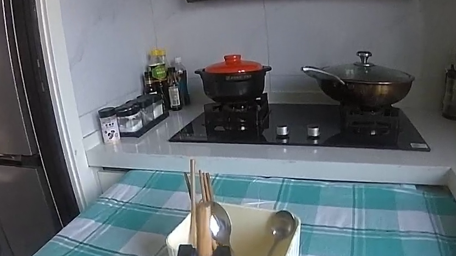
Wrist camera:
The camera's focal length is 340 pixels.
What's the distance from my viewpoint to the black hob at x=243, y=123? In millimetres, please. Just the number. 1043
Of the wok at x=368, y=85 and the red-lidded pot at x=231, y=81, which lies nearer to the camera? wok
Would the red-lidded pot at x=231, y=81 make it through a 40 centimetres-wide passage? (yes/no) Yes.
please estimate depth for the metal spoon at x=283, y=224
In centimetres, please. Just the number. 46.1
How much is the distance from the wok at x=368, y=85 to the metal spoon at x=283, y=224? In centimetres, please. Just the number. 55.5
